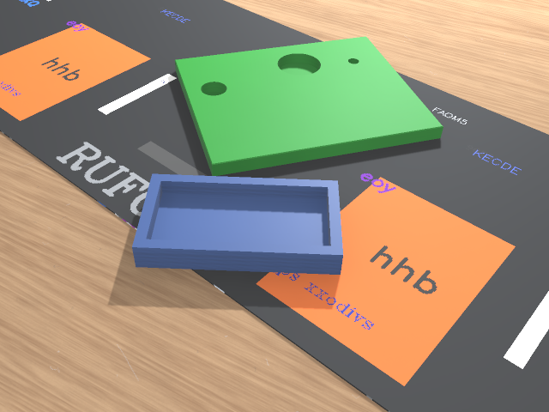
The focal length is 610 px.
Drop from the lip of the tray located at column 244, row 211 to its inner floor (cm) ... 0.9
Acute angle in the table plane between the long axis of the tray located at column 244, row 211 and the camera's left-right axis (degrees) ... 2
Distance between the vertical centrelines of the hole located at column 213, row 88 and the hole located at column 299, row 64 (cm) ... 6.8
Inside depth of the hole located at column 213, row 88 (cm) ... 0.8
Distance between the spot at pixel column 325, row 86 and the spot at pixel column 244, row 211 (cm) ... 13.3
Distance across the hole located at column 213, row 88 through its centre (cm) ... 1.8
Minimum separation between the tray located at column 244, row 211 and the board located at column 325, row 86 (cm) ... 1.7
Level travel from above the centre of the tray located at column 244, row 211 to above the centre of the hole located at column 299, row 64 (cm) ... 16.5
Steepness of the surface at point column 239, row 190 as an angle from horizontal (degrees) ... 90
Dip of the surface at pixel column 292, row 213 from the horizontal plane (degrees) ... 0
